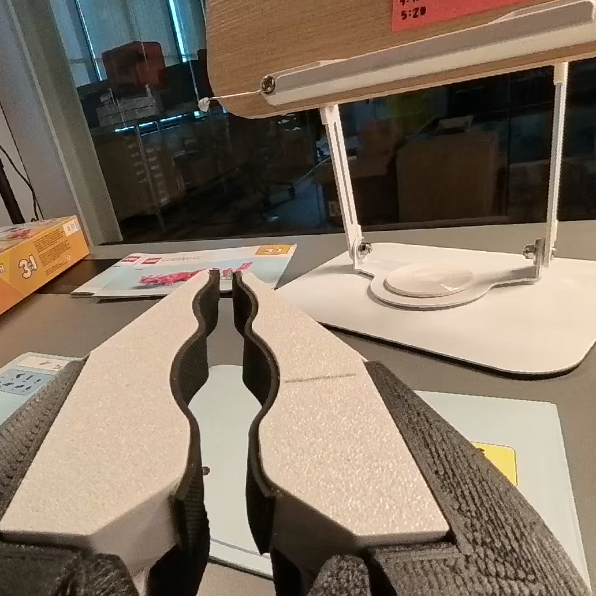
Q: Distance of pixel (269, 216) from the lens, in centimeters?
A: 358.8 centimeters.
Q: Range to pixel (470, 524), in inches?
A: 2.7 inches.
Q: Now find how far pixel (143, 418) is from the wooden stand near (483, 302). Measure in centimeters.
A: 30.4 centimeters.
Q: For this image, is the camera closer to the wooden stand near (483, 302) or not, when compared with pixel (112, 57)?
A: Yep.
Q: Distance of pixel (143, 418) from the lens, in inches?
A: 3.1 inches.
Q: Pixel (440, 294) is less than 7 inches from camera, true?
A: Nope.
